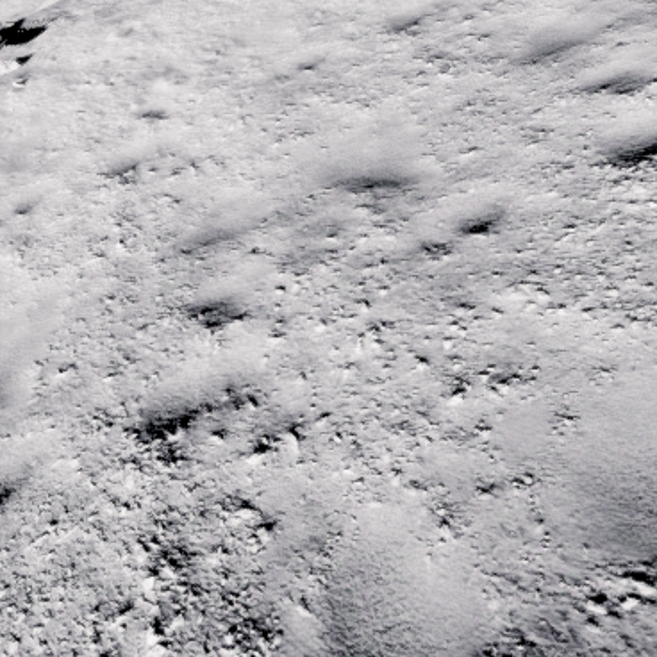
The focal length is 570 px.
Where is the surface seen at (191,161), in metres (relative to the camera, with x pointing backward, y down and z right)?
(-6.77, -2.05, -1.65)

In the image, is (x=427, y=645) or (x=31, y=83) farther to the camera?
(x=31, y=83)

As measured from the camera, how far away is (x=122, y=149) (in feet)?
24.3

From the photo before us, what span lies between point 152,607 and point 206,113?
5.89 metres

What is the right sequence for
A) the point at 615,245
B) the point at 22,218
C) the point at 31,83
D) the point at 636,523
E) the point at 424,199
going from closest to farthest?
the point at 636,523 → the point at 615,245 → the point at 424,199 → the point at 22,218 → the point at 31,83

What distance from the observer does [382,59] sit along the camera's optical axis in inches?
269

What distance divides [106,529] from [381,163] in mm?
3885

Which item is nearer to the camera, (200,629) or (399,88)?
(200,629)

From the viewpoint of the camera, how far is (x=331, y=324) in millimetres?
4293

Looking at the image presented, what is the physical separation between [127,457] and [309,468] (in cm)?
144

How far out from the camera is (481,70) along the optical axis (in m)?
6.03

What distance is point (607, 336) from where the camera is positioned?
3.37 metres

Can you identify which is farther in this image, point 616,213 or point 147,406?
point 147,406

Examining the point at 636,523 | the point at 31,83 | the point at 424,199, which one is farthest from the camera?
the point at 31,83

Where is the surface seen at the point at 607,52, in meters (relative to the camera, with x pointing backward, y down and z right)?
(-5.23, -2.72, 2.75)

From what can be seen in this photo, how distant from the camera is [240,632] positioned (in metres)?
3.12

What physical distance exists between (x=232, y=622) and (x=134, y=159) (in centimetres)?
578

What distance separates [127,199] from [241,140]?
153 centimetres

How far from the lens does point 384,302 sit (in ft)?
13.9

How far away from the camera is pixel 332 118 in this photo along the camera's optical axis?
6.42m

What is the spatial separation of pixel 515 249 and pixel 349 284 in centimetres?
129

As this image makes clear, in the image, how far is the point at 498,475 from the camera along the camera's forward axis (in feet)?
10.1

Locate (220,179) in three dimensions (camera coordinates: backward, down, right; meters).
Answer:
(-6.41, -1.73, -1.23)
